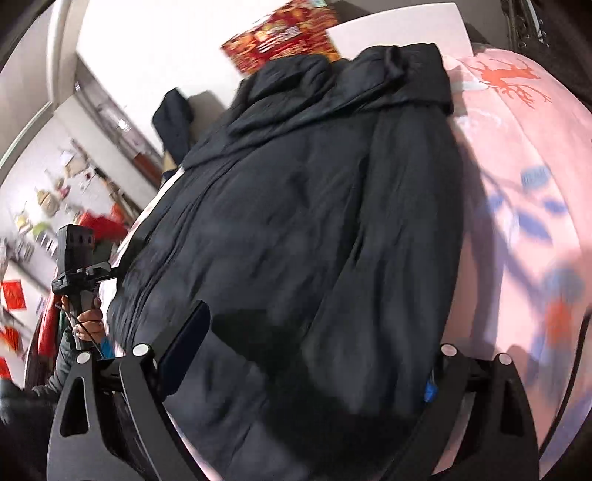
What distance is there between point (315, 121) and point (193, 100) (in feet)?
4.03

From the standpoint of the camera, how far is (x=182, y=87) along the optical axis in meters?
0.98

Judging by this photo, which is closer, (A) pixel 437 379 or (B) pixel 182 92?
(A) pixel 437 379

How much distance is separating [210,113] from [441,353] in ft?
4.64

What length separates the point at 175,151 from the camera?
45.09 inches

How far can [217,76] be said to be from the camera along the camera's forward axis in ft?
2.85

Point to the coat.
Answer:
(296, 222)

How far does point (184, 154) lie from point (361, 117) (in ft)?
3.85

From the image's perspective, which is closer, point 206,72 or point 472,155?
point 472,155

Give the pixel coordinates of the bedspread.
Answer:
(518, 185)

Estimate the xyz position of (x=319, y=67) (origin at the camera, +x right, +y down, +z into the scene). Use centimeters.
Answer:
(3.6, -24.1, 24.5)

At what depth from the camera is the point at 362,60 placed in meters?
0.20

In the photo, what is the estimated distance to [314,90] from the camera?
0.792ft

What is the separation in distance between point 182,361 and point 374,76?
28.7 centimetres

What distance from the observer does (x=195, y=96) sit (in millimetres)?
1022

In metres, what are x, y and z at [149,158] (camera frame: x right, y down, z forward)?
(-1.784, -1.037, 2.270)

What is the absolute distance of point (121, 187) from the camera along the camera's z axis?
6.976 feet

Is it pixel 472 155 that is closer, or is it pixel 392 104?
pixel 472 155

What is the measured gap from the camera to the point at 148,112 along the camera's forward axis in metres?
1.24
